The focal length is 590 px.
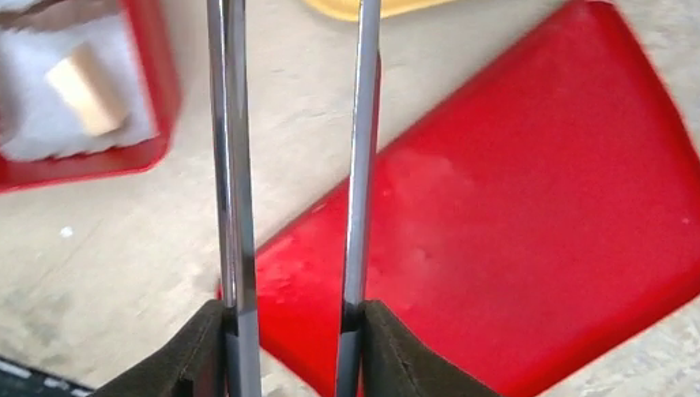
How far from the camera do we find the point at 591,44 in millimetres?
299

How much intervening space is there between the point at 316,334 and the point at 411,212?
9.3 centimetres

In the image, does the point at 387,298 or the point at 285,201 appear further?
the point at 387,298

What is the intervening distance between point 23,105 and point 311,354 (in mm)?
206

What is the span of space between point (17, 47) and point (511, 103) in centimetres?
23.1

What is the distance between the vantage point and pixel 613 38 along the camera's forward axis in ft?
0.98

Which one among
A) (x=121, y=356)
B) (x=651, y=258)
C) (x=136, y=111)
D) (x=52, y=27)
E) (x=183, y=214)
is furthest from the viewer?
(x=651, y=258)

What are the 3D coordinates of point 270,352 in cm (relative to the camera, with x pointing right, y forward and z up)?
(-4.7, 34.0, -9.1)

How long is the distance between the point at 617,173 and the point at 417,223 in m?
0.11

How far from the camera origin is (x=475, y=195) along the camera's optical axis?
1.062 ft

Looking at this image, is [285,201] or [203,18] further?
[285,201]

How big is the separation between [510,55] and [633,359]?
23.0 cm

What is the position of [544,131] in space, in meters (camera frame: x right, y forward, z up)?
(0.098, 0.315, 0.033)

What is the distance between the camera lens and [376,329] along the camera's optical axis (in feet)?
0.39

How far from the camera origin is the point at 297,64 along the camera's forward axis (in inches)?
11.08

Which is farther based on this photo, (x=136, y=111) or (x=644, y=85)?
(x=644, y=85)

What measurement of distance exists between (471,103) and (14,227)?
0.792 feet

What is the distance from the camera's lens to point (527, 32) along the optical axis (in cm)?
29.3

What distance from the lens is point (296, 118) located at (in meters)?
0.29

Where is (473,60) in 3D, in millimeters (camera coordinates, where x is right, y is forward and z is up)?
(58, 295, 65)

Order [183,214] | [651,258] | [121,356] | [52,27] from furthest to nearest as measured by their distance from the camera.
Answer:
[651,258], [121,356], [183,214], [52,27]

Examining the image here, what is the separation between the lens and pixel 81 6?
0.775 ft

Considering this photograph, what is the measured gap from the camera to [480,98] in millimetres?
301
